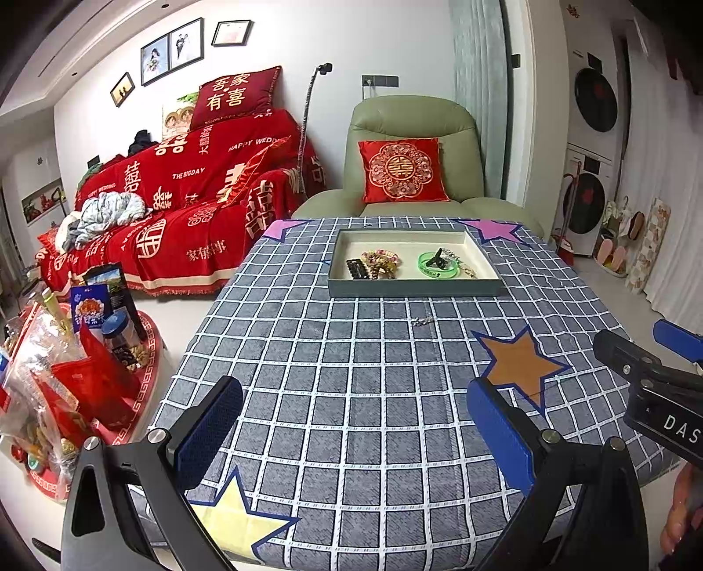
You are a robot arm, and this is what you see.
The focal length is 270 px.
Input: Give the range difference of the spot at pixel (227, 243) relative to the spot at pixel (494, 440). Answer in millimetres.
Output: 1103 mm
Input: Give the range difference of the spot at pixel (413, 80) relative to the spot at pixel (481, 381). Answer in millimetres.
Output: 1334 mm
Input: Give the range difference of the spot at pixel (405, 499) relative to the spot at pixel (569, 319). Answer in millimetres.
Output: -170 mm
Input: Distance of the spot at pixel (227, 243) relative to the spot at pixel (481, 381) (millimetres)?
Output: 1305 mm
